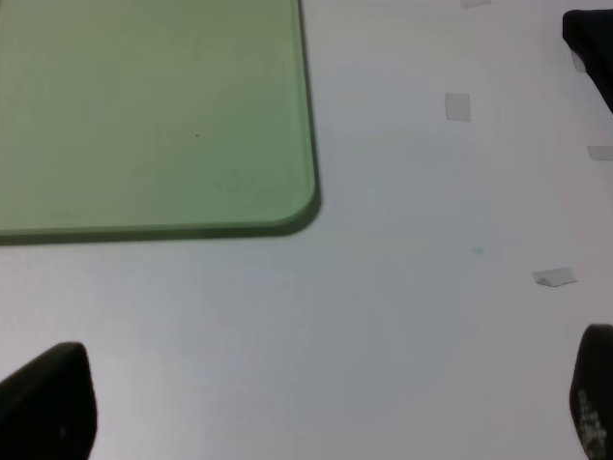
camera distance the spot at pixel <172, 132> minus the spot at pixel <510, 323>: 63mm
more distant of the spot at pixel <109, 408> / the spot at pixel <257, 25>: the spot at pixel <257, 25>
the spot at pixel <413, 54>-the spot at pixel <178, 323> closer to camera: the spot at pixel <178, 323>
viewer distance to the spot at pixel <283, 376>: 363mm
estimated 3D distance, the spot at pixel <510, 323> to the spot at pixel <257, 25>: 324mm
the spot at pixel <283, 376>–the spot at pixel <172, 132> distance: 207mm
